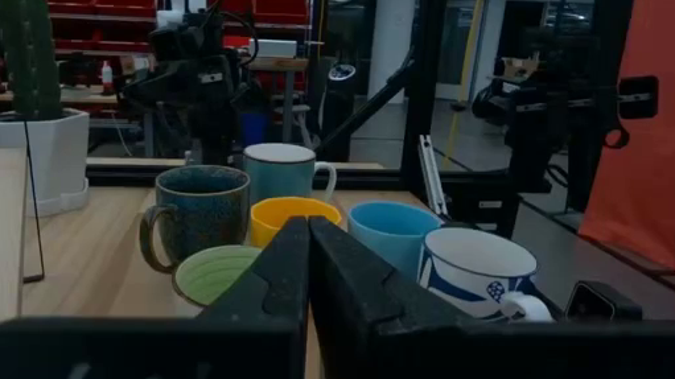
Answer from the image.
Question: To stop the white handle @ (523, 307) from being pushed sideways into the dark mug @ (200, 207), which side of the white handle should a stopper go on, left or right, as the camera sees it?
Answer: left

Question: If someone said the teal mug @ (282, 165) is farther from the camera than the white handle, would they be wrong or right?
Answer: right

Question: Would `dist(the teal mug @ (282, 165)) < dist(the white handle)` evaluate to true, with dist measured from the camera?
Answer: no

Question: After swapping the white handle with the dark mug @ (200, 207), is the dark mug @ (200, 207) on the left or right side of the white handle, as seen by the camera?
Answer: right

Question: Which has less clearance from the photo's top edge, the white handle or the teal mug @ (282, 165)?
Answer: the teal mug

